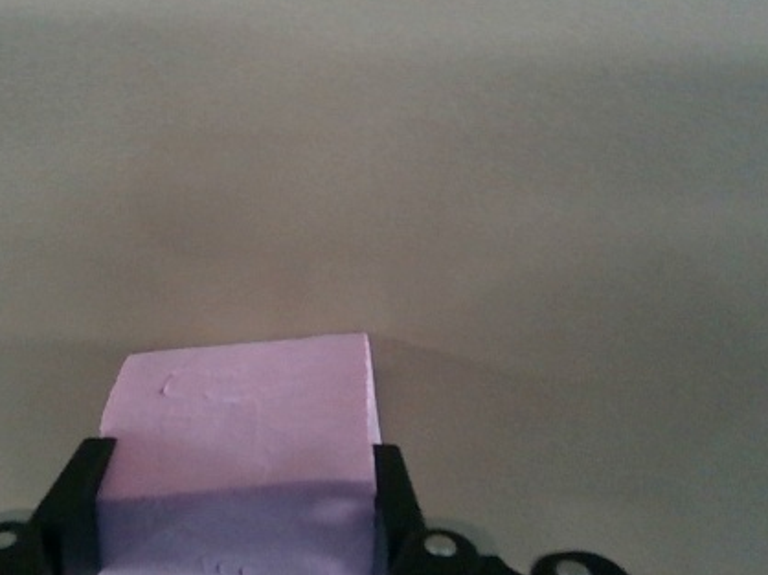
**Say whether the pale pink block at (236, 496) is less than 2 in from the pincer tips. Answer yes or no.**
Yes

